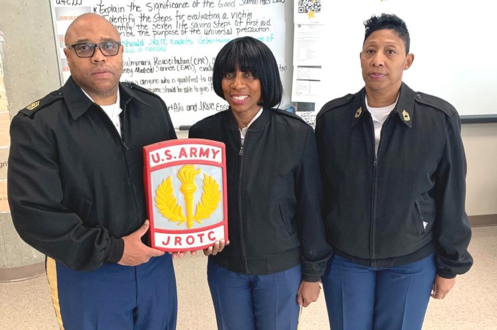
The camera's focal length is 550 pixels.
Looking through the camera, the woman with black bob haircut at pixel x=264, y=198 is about 5.8 feet away.
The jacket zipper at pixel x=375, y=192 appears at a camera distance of 5.8 feet.
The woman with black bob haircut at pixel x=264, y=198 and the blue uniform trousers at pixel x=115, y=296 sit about 1.8 feet from each other.
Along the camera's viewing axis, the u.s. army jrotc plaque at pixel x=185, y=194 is 5.6 feet out.
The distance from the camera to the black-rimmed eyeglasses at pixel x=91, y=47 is 5.4 feet.
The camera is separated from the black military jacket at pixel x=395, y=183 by 5.7 feet.
